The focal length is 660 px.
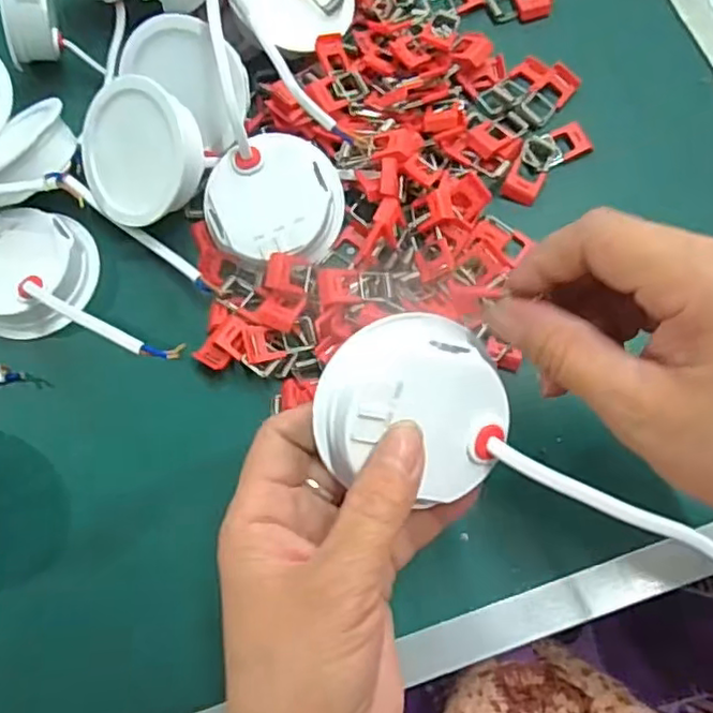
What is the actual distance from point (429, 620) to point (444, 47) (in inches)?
11.69

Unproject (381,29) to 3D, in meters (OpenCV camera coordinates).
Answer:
(0.014, -0.187, 0.374)

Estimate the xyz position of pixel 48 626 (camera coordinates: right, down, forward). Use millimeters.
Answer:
(-148, 130, 325)

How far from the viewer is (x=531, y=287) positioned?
0.22 m

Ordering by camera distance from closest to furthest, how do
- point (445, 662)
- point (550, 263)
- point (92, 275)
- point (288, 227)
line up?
point (550, 263)
point (445, 662)
point (288, 227)
point (92, 275)

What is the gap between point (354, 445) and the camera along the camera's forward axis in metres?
0.22

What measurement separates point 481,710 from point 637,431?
0.19m

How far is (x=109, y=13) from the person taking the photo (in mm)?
385

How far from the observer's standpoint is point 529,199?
1.137 ft

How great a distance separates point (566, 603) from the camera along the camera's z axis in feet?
0.98

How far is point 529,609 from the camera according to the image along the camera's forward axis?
0.979ft

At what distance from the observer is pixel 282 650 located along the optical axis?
195 mm

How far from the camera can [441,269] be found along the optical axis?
33.3 centimetres

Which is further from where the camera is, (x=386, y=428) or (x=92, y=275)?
(x=92, y=275)

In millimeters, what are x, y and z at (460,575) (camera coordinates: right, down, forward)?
(48, 100, 308)

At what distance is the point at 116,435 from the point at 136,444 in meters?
0.01

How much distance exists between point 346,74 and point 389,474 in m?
0.24

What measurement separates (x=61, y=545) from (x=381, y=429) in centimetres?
20.1

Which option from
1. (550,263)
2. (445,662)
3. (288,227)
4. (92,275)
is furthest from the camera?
(92,275)

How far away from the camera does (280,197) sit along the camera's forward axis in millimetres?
329

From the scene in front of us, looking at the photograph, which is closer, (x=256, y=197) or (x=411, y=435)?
(x=411, y=435)

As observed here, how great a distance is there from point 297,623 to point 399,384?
3.16 inches

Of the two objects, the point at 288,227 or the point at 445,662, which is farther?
the point at 288,227
